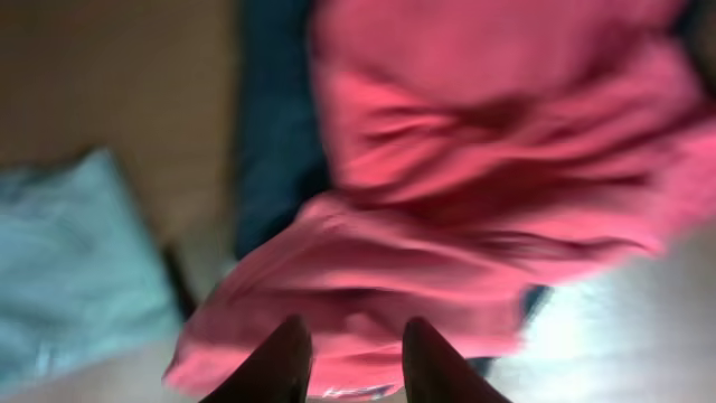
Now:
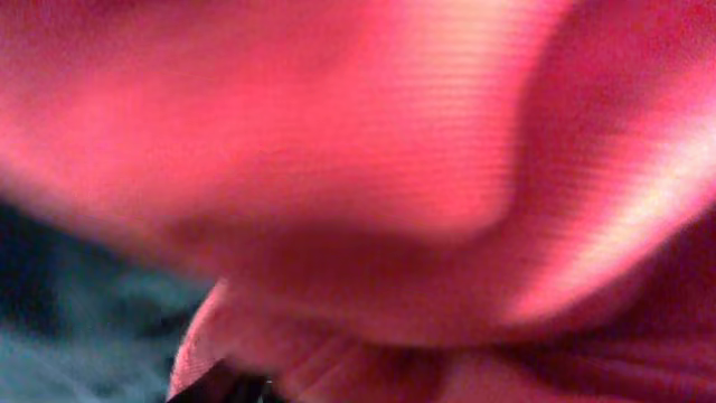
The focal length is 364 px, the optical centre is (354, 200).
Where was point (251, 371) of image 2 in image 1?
on the gripper
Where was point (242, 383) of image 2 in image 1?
on the gripper
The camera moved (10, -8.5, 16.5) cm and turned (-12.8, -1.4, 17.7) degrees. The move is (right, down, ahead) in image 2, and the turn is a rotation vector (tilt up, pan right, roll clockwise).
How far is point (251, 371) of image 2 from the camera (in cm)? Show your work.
Same point in image 1: it moves with the camera, so can't triangulate
Depth by eye ≈ 6.7 cm
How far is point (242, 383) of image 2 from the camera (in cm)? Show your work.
Same point in image 1: it moves with the camera, so can't triangulate
Depth by eye ≈ 6.3 cm
